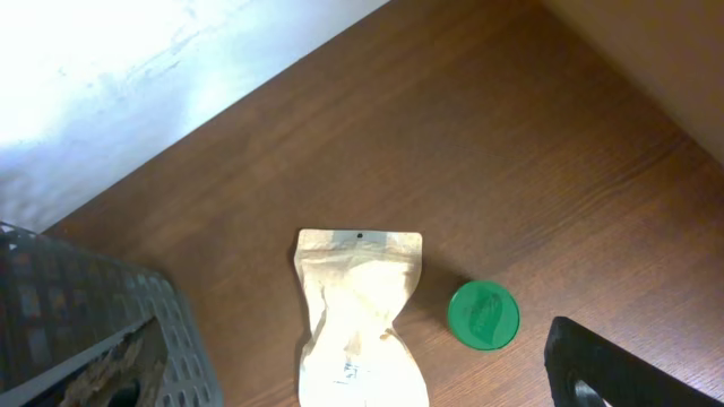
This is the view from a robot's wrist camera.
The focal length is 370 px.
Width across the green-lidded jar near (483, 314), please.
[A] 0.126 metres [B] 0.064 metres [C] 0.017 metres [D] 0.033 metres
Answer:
B
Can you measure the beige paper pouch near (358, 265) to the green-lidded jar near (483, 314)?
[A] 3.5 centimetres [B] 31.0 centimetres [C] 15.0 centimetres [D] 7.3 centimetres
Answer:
C
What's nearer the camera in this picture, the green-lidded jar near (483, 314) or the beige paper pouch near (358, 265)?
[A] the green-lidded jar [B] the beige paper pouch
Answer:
A
